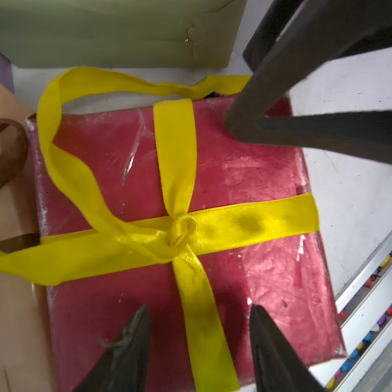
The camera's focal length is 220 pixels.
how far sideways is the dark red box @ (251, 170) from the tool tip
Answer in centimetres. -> Right by 2.4 centimetres.
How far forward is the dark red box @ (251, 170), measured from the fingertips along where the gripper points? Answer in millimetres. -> Around 42 millimetres.
